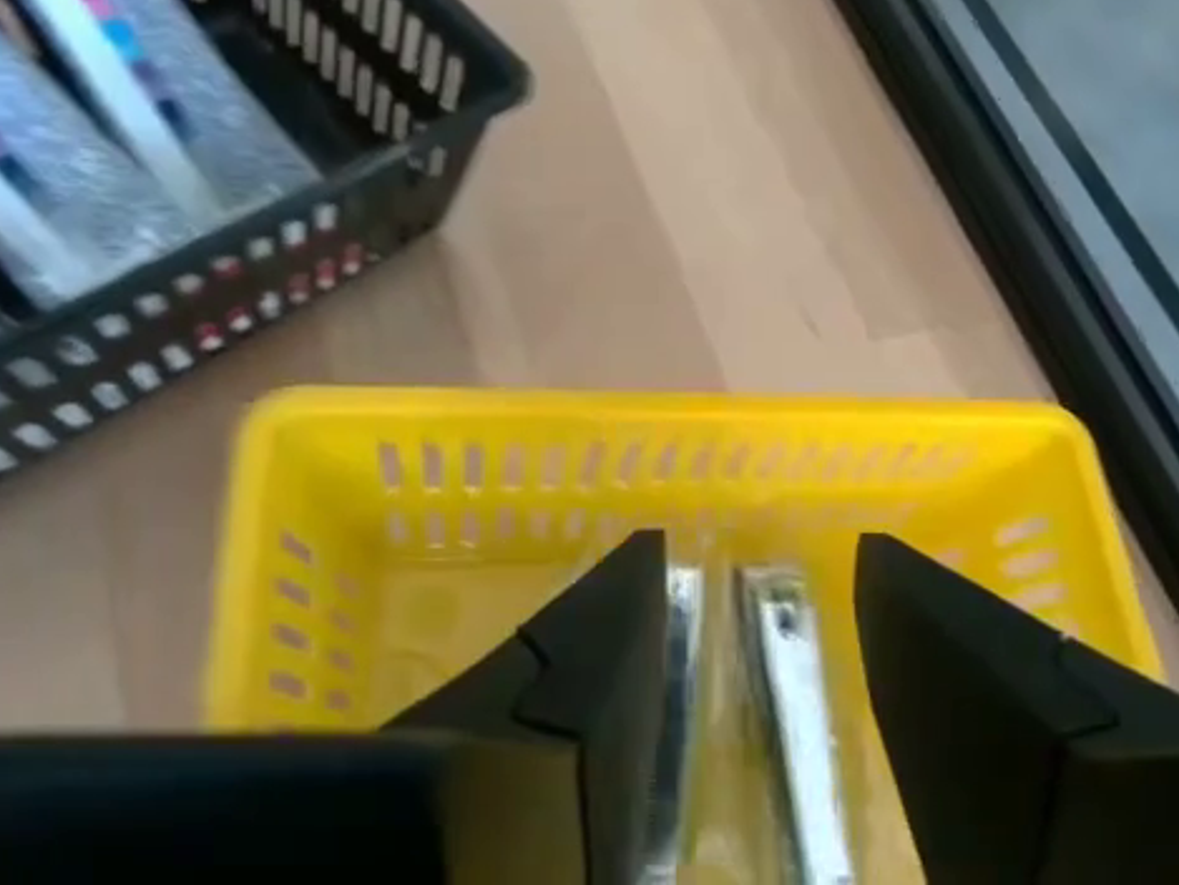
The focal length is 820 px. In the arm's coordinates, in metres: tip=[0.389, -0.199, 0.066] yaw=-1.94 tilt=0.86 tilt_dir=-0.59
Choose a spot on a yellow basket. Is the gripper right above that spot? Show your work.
Yellow basket: at (323, 519)
Spot straight below the gripper: (651, 671)
Error right in the picture: about -0.065 m
Error up in the picture: about 0.015 m
Picture right, in the arm's axes = (cos(yaw), sin(yaw)) = (cos(-1.94), sin(-1.94)) = (-0.361, -0.933)
Picture up, in the arm's axes = (-sin(yaw), cos(yaw)) = (0.933, -0.361)
Move = error right * picture right + error up * picture up = -0.065 * (-0.361, -0.933) + 0.015 * (0.933, -0.361) = (0.037, 0.055) m
New position = tip + move = (0.389, -0.199) + (0.037, 0.055) = (0.426, -0.144) m
Distance to move = sqrt(0.037^2 + 0.055^2) = 0.066 m
Lined up (within 0.02 m)? 0.066 >= 0.02, so no
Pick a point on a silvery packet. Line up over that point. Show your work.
Silvery packet: at (785, 712)
Spot straight below the gripper: (651, 671)
Error right in the picture: about 0.026 m
Error up in the picture: about -0.009 m
Picture right, in the arm's axes = (cos(yaw), sin(yaw)) = (cos(-1.94), sin(-1.94)) = (-0.361, -0.933)
Picture up, in the arm's axes = (-sin(yaw), cos(yaw)) = (0.933, -0.361)
Move = error right * picture right + error up * picture up = 0.026 * (-0.361, -0.933) + (-0.009) * (0.933, -0.361) = (-0.018, -0.021) m
New position = tip + move = (0.389, -0.199) + (-0.018, -0.021) = (0.371, -0.220) m
Distance to move = sqrt((-0.018)^2 + (-0.021)^2) = 0.028 m
Lined up before the move (within 0.02 m)? 0.028 >= 0.02, so no
